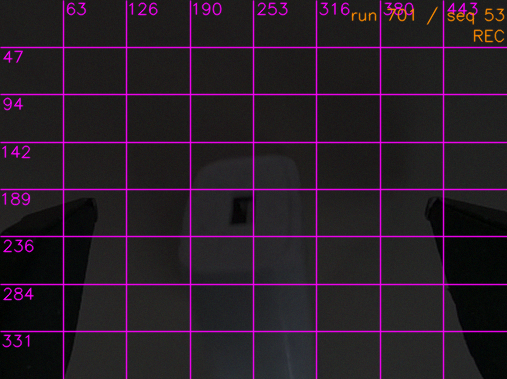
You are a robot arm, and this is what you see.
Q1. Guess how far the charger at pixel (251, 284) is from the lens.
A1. 9.6 cm

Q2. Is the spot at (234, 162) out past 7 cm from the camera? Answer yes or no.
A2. Yes

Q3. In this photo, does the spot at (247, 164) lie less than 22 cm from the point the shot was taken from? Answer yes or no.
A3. Yes

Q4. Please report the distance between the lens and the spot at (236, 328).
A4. 10.3 cm

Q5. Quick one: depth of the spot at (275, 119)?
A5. 11.5 cm

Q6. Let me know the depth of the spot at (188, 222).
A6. 10.3 cm

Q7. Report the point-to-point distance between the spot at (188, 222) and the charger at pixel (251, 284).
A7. 1.8 cm

